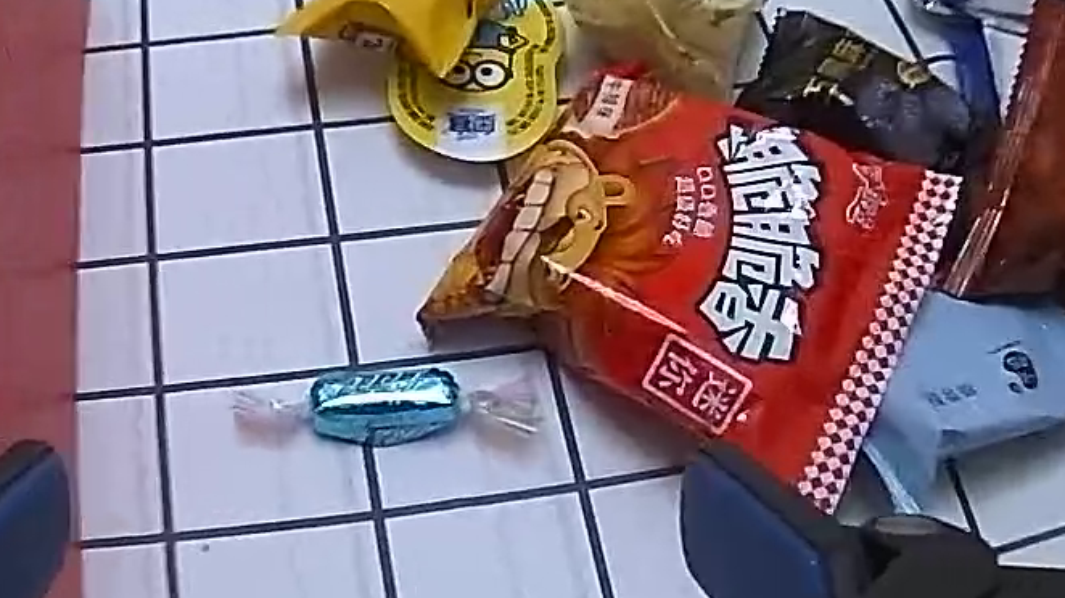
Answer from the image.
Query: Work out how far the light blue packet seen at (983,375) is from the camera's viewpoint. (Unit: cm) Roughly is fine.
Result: 26 cm
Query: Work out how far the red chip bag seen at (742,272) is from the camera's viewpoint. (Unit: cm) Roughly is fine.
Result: 26 cm
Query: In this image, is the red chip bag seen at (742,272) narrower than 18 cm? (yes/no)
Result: Yes
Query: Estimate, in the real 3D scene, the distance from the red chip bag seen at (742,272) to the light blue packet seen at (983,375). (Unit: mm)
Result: 67 mm
